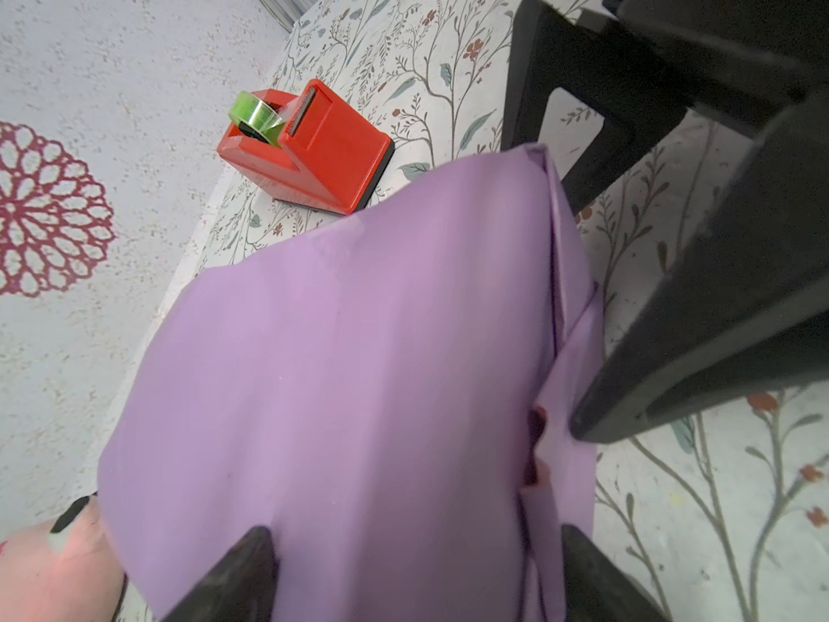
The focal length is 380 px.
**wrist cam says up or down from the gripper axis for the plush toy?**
In the picture, down.

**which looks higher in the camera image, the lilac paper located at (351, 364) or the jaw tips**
The lilac paper located at (351, 364) is higher in the camera image.

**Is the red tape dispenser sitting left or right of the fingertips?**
The answer is left.

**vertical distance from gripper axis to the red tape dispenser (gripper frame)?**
Looks like 2.7 inches up.

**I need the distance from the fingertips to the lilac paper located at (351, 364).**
About 1.9 inches straight-line.

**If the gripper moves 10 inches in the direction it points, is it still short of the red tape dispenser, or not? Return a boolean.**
false

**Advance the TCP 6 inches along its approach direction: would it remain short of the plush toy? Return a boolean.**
false

